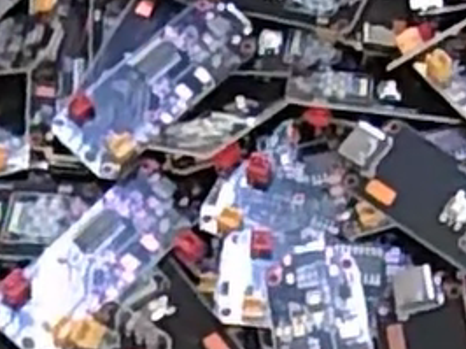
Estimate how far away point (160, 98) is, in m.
0.25
